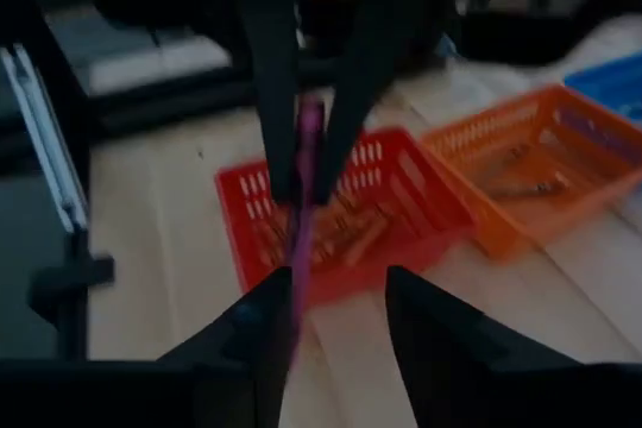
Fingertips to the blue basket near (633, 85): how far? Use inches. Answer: 17 inches
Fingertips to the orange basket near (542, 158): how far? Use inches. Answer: 13 inches
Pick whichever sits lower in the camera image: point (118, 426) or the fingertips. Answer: point (118, 426)
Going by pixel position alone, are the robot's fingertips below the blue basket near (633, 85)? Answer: yes
